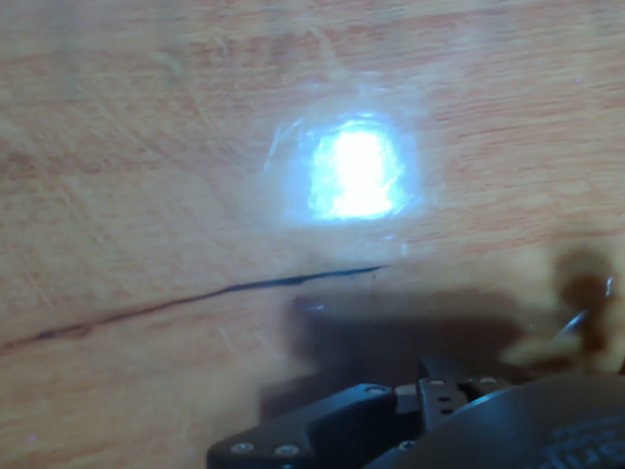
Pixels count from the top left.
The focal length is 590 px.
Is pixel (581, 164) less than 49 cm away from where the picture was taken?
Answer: yes
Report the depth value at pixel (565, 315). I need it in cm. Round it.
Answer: 24 cm
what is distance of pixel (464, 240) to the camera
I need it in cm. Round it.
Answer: 25 cm
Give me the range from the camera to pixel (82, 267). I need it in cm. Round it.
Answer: 25 cm
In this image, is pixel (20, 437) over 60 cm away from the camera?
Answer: no
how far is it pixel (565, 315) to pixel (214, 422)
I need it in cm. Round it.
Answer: 15 cm
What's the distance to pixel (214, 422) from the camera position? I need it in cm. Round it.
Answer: 25 cm
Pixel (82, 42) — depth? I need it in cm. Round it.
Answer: 25 cm
